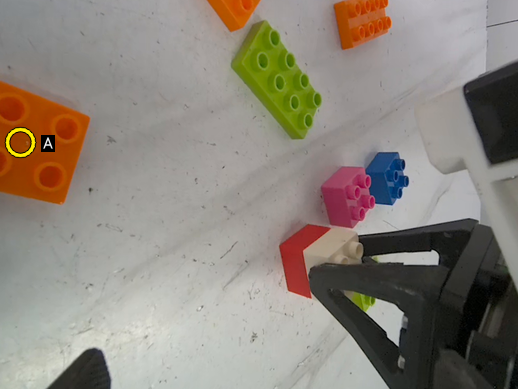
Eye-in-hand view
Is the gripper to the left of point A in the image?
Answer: No
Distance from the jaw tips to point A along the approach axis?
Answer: 4.2 cm
